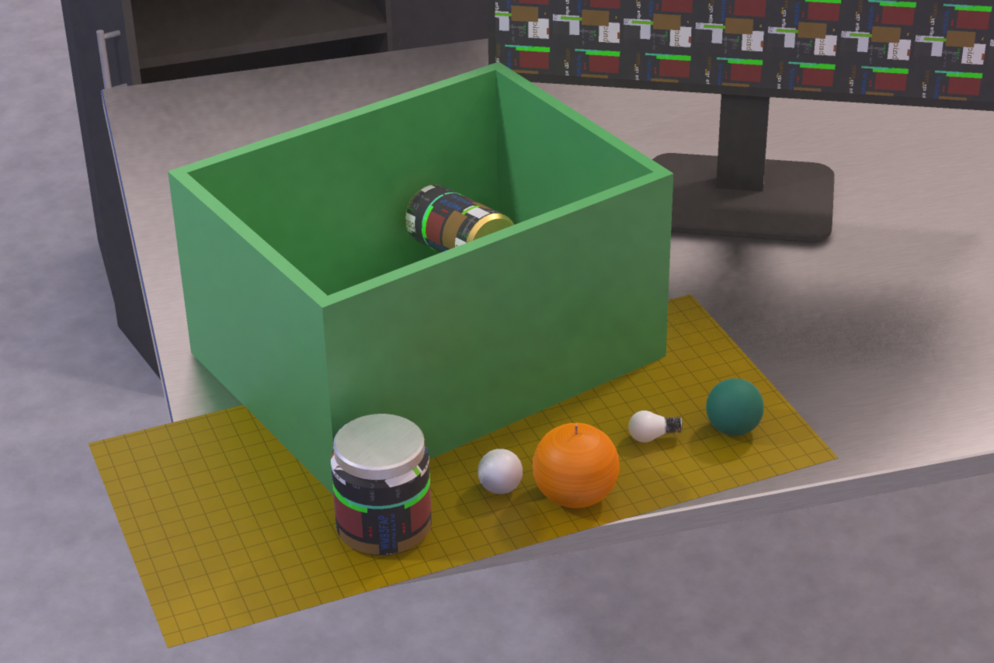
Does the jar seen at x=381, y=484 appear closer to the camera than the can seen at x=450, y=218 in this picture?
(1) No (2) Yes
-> (2)
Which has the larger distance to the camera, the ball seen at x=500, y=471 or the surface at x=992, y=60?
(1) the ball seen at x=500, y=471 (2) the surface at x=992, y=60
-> (2)
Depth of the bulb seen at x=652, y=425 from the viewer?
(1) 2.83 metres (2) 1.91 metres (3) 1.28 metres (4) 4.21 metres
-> (2)
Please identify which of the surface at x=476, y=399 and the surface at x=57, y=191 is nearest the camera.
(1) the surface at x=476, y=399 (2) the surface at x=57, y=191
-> (1)
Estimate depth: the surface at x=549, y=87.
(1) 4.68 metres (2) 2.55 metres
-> (2)
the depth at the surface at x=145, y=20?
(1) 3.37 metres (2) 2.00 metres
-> (1)
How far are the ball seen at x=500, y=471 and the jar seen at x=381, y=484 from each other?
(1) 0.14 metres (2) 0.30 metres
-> (1)
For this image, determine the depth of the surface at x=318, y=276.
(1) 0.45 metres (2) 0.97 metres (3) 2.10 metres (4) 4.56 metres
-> (3)
